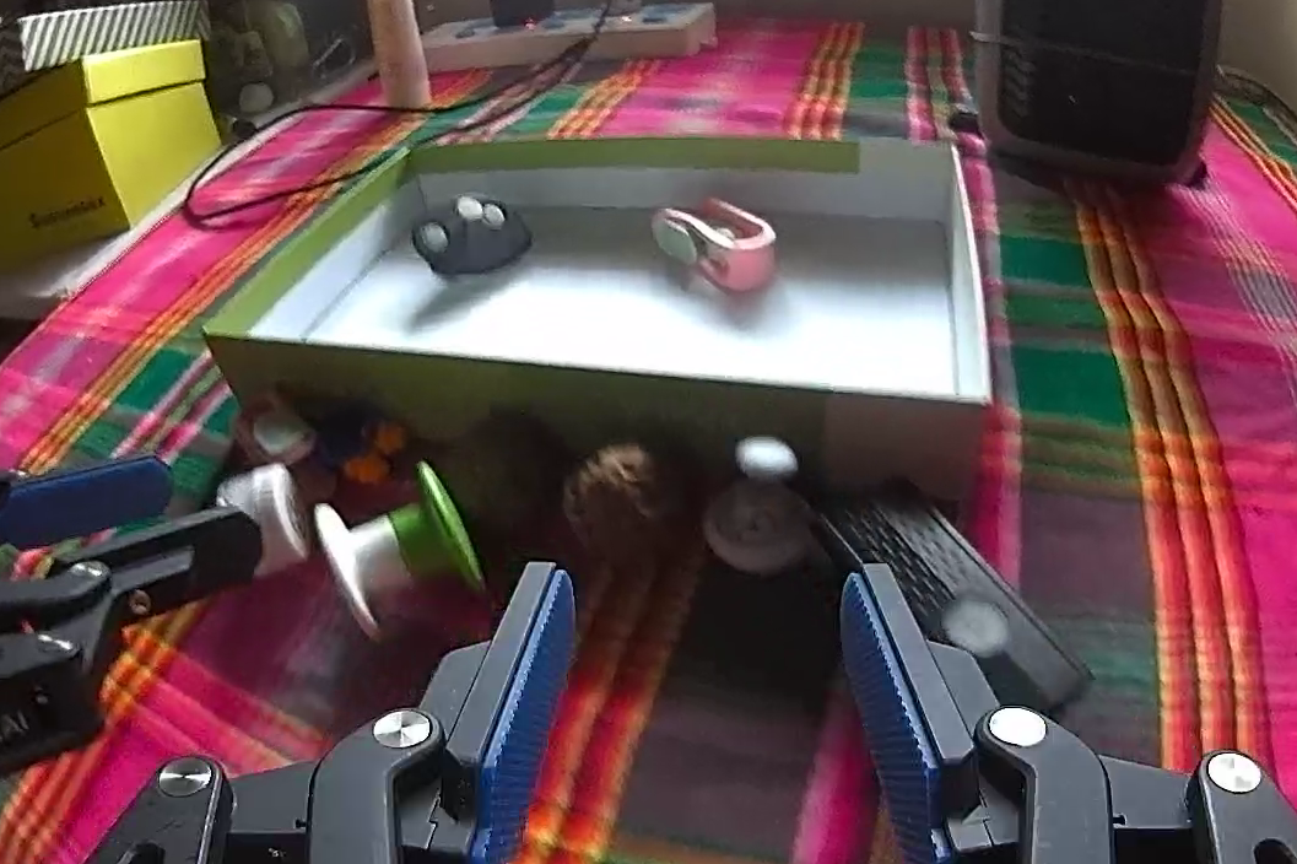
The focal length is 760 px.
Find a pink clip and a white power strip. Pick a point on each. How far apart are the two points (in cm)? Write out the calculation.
Pink clip: at (722, 237), depth ≈ 25.7 cm
White power strip: at (660, 27), depth ≈ 49.1 cm
Difference across the image ≈ 20.8 cm
Depth difference = 49.1 − 25.7 = 23.4 cm
Distance = √(difference across the image² + depth difference²) = √(20.8² + 23.4²) = 31.3 cm
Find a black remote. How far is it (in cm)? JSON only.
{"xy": [961, 603], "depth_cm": 14.0}
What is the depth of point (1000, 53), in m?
0.301
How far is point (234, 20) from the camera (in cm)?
52.9
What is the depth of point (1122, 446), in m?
0.193
